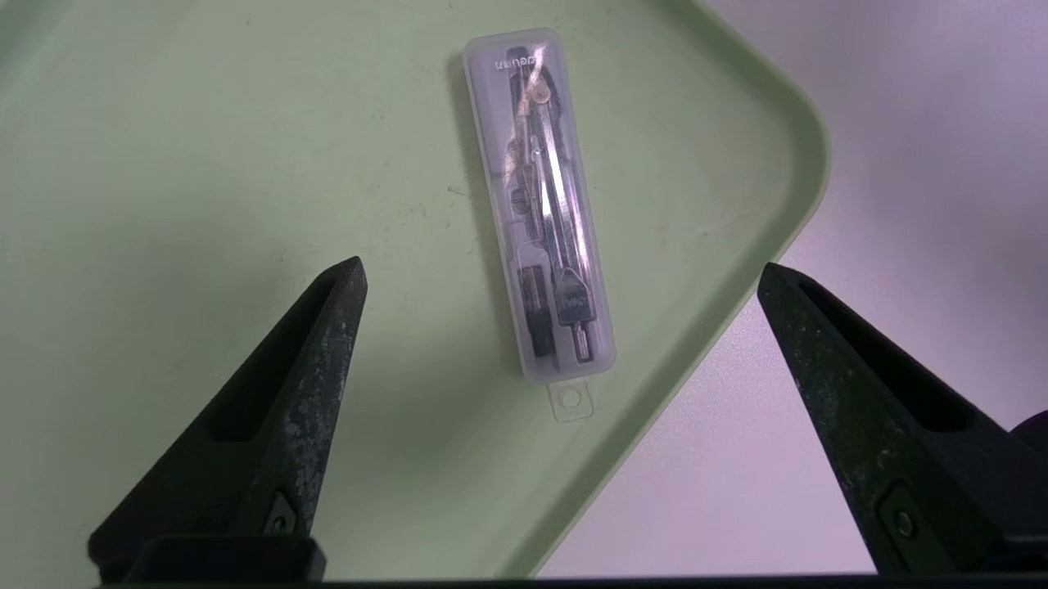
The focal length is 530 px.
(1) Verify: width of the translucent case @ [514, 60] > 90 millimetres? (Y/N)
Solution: N
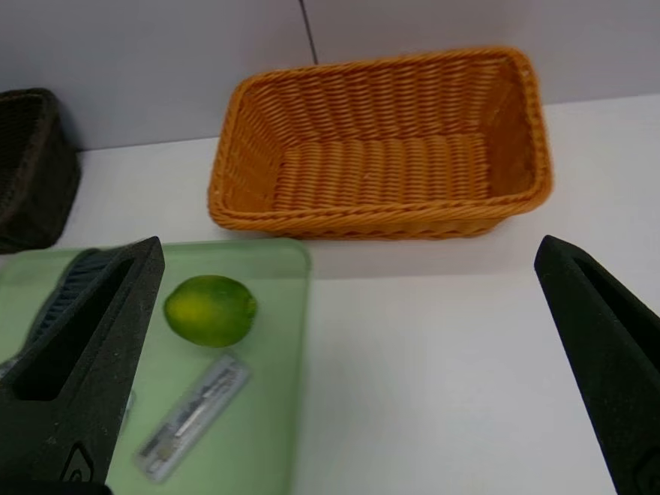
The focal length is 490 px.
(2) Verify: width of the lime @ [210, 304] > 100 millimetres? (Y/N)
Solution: N
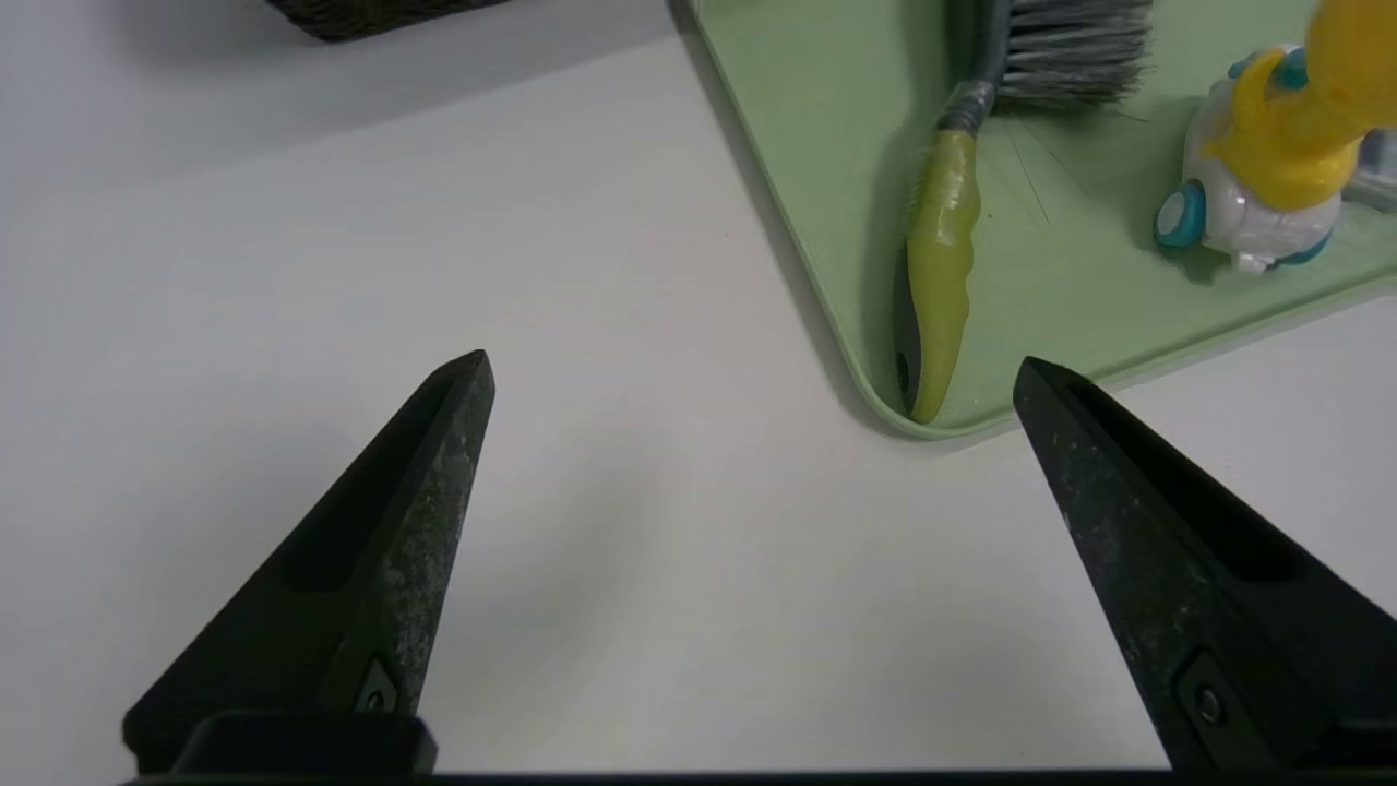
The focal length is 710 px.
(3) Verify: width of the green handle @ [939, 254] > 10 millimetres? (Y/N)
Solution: Y
